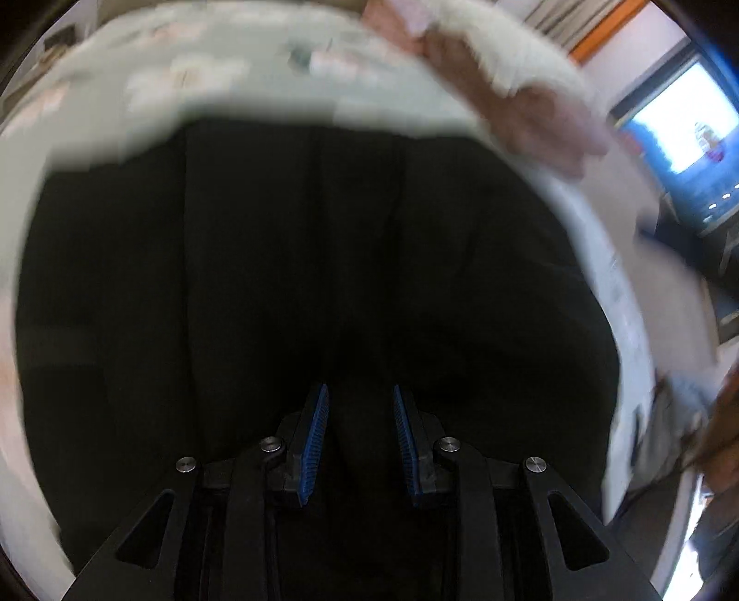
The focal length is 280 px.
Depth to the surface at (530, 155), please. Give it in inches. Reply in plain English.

The surface at (530, 155) sits about 22.0 in away.

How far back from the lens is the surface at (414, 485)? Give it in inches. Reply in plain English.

Estimated at 2.5 in.

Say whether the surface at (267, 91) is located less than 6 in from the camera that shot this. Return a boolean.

False

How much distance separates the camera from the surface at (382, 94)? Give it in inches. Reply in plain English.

14.6 in.

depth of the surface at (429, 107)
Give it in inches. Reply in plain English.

I'd say 16.8 in.

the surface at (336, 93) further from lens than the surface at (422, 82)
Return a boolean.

False

